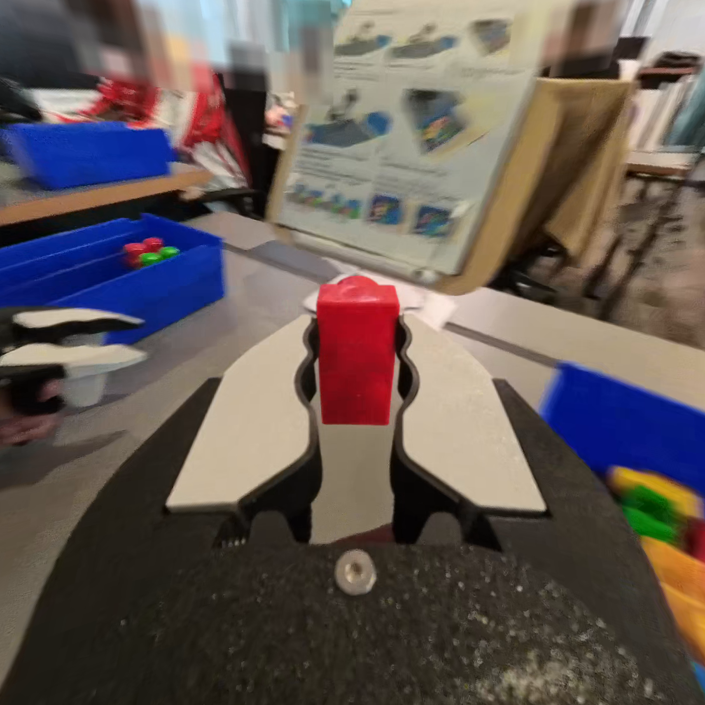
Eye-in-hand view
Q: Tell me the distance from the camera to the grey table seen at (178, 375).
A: The grey table seen at (178, 375) sits about 43.1 centimetres away.
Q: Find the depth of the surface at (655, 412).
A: Around 28.5 centimetres.
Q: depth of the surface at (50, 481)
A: Looks like 32.0 centimetres.
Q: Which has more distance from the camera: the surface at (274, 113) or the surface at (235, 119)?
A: My answer is the surface at (274, 113).
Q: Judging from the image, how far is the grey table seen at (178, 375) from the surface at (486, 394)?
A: 43.0 centimetres or so.
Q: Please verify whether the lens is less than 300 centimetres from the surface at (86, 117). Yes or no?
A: yes
